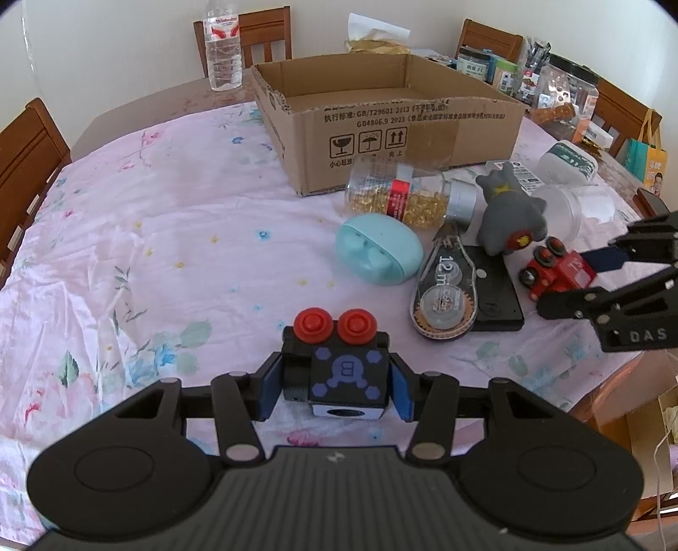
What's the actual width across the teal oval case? 56 millimetres
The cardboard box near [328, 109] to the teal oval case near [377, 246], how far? 104 millimetres
